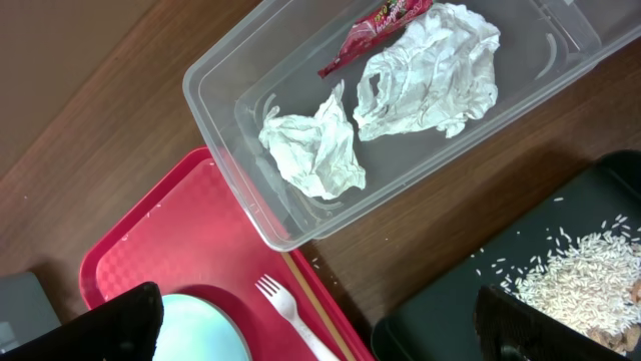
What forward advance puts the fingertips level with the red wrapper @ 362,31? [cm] The red wrapper @ 362,31 is 28.0 cm ahead.
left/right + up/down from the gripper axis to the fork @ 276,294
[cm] Move 4.7 cm to the left and 19.6 cm down.
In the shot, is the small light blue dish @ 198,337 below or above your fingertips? In the shot, the small light blue dish @ 198,337 is below the fingertips.
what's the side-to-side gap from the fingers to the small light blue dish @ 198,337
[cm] It's 14.7 cm to the left.
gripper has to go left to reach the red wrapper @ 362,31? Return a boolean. False
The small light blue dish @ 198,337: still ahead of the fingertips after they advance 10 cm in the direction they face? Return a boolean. True
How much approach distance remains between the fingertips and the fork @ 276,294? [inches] 8.0 in along the approach axis.
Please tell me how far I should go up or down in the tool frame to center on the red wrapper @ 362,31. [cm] Move the gripper 7.1 cm up.
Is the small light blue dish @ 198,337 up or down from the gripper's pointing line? Move down.
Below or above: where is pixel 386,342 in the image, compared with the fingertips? In the image, pixel 386,342 is below the fingertips.
